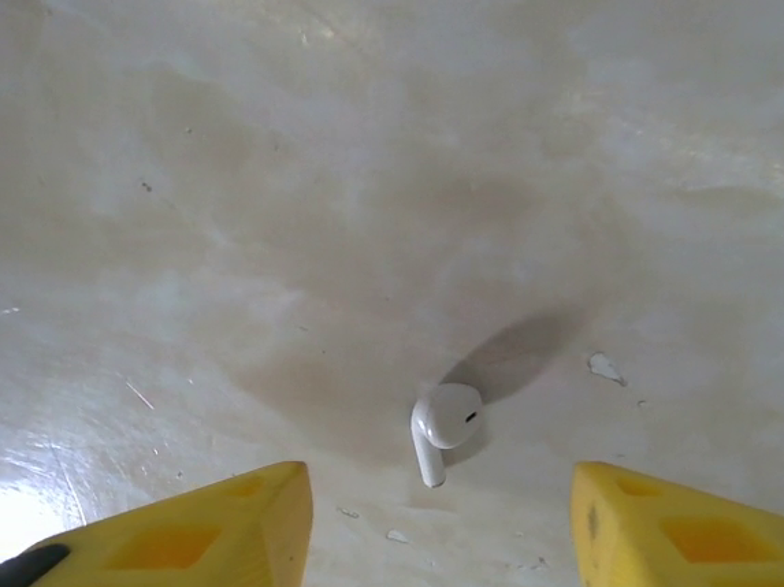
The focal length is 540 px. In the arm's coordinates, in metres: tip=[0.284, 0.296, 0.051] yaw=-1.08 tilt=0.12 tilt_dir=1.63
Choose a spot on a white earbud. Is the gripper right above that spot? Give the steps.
White earbud: at (445, 419)
Spot straight below the gripper: (459, 361)
Error right in the picture ≈ -0.003 m
Error up in the picture ≈ -0.016 m
Picture right, in the arm's axes = (cos(yaw), sin(yaw)) = (cos(-1.08), sin(-1.08)) = (0.471, -0.882)
Picture up, in the arm's axes = (-sin(yaw), cos(yaw)) = (0.882, 0.471)
Move = error right · picture right + error up · picture up = -0.003 · (0.471, -0.882) + (-0.016) · (0.882, 0.471) = (-0.016, -0.005) m
Goal = tip + move = (0.284, 0.296) + (-0.016, -0.005) = (0.268, 0.291) m
Length of the move = √((-0.016)² + (-0.005)²) = 0.017 m
Lined up (within 0.02 m)? 0.017 < 0.02, so yes
